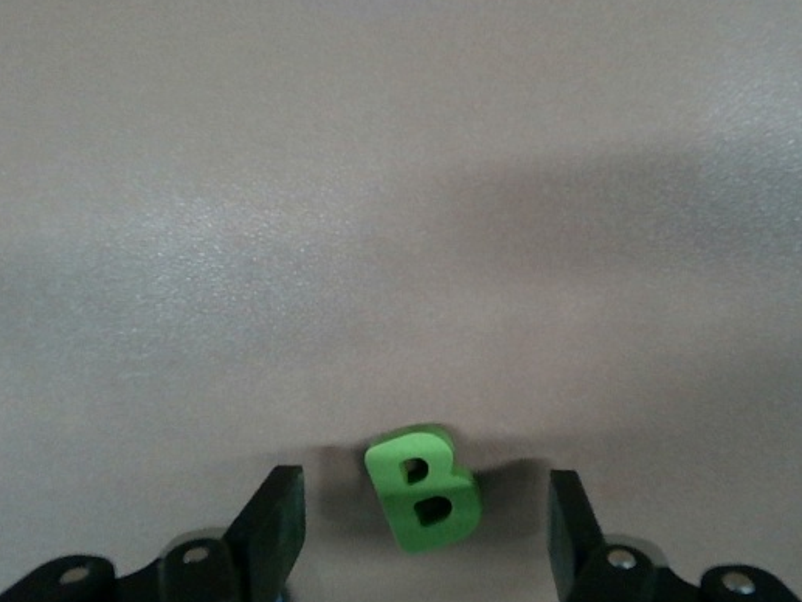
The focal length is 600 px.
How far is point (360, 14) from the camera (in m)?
0.16
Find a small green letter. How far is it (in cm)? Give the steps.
Pixel: (432, 503)
Edge pixels: (403, 430), (448, 543)
Size in pixels = sqrt((448 - 403)**2 + (543 - 430)**2) = 122 px
Actual size ~ 3.3 cm
Distance = focal length * actual size / size in pixels = 600 * 3.3 / 122 = 16.2 cm
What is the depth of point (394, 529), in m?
0.16
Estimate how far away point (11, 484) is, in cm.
17.0
